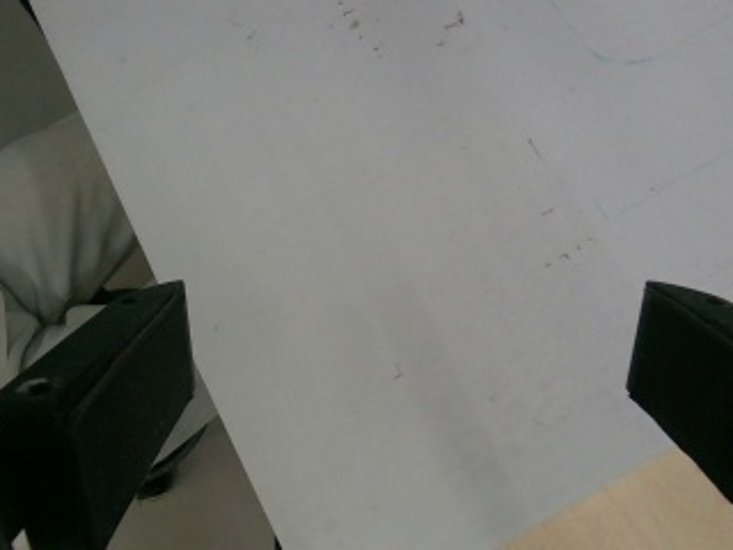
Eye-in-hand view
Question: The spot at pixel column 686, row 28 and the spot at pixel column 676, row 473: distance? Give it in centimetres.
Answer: The straight-line distance between the spot at pixel column 686, row 28 and the spot at pixel column 676, row 473 is 26.3 cm.

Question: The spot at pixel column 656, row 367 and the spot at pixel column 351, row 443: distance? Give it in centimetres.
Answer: The straight-line distance between the spot at pixel column 656, row 367 and the spot at pixel column 351, row 443 is 20.9 cm.

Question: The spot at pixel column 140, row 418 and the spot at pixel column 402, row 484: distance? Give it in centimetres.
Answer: The straight-line distance between the spot at pixel column 140, row 418 and the spot at pixel column 402, row 484 is 22.0 cm.

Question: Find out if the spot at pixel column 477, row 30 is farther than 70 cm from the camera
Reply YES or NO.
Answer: NO

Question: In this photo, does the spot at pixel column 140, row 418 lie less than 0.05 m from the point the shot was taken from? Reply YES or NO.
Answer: NO

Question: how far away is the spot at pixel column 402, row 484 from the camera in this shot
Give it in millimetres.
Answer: The spot at pixel column 402, row 484 sits 269 mm from the camera.

